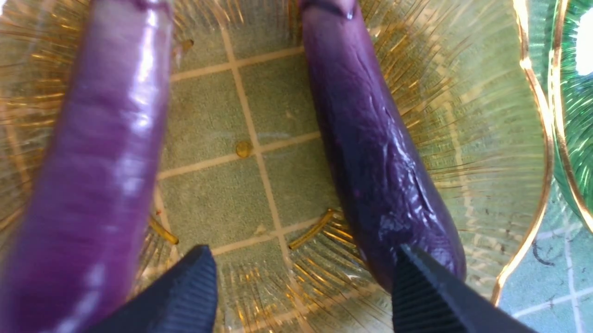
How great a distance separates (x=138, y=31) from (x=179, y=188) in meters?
0.067

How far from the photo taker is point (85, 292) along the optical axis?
0.131 meters

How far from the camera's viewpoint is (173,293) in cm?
8.7

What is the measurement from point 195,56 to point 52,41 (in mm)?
55

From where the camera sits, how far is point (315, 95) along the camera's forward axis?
0.172m

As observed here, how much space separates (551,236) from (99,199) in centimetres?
21.4

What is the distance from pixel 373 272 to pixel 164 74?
0.116m

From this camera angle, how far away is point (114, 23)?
14.7cm

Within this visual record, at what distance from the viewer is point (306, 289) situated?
195mm

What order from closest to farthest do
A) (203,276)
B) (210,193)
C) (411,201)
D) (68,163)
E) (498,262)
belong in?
(203,276), (68,163), (411,201), (210,193), (498,262)

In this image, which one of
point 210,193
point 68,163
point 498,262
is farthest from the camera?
point 498,262

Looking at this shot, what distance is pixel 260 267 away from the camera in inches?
7.51

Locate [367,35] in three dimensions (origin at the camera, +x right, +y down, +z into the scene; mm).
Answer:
(28, -55, 170)

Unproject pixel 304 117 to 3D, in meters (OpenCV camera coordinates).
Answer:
(0.003, -0.025, 0.192)

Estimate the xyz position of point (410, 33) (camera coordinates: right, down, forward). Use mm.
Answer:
(51, -62, 189)

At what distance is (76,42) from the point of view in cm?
17.1

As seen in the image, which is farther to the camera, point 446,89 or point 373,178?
point 446,89

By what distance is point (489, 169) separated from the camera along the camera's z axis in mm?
203

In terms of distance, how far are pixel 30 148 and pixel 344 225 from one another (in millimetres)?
136

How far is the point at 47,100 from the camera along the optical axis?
168 mm

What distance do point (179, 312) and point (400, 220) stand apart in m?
0.101

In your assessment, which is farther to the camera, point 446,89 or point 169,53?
point 446,89

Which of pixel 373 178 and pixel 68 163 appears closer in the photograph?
pixel 68 163
